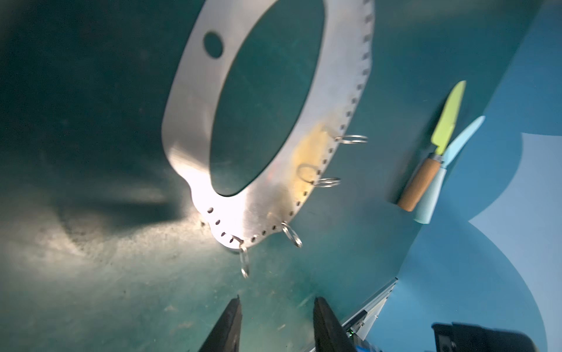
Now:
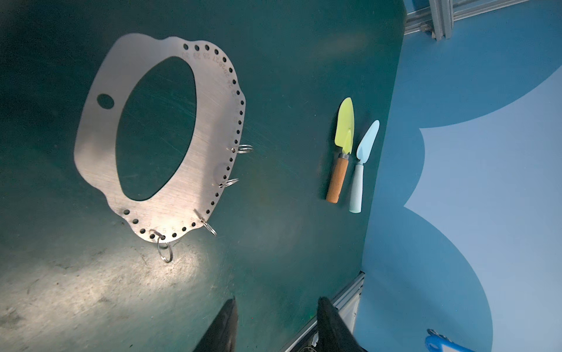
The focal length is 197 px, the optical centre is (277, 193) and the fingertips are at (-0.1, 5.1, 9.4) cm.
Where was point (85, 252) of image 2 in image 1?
[159, 257]
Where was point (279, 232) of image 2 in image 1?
[345, 238]
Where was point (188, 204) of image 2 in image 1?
[274, 203]
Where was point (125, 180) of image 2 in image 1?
[215, 169]
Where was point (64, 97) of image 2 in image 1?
[162, 30]
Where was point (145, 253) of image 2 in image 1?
[218, 259]
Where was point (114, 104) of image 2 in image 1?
[223, 51]
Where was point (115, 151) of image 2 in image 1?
[211, 128]
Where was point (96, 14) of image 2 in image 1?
out of view
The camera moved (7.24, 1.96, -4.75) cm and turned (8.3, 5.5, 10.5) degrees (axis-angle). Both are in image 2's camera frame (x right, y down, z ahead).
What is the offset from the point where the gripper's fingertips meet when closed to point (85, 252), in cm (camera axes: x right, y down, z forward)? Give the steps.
Same point in image 1: (159, 257)
Lens distortion: small
With the camera's turn undone = (159, 257) rotated by (-8.3, -5.5, -10.5) degrees = (141, 322)
Parallax in y = 322 - 252 = 70 px
Pixels from centre = 322 - 193 = 129 px
Depth = (focal length · move down - pixels from centre · move ahead) / parallax = (197 · 1.96 - 129 · (-4.75)) / 70 = (386.12 - (-612.75)) / 70 = 998.87 / 70 = 14.3 cm
Right of the camera ≈ -14.0 cm
Down from the camera ≈ 3.9 cm
Offset = (right, down, depth) - fingertips = (-14.0, 3.9, 14.3) - (-0.1, 5.1, 9.4) = (-13.9, -1.2, 4.9) cm
Would closing now pinch that exact spot? no
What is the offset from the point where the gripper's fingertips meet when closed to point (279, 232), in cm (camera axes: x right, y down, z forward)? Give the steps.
Same point in image 1: (345, 238)
Lens distortion: small
With the camera's turn undone = (345, 238) rotated by (-8.3, -5.5, -10.5) degrees = (336, 255)
Parallax in x = 336 - 279 = 57 px
Pixels from centre = 336 - 277 = 59 px
Depth = (focal length · move right - pixels from centre · move ahead) / parallax = (197 · 7.24 - 59 · (-4.75)) / 57 = (1426.28 - (-280.25)) / 57 = 1706.53 / 57 = 29.9 cm
Right of the camera ≈ 0.3 cm
Down from the camera ≈ 5.5 cm
Offset = (right, down, depth) - fingertips = (0.3, 5.5, 29.9) - (-0.1, 5.1, 9.4) = (0.4, 0.4, 20.5) cm
Would closing now pinch that exact spot? no
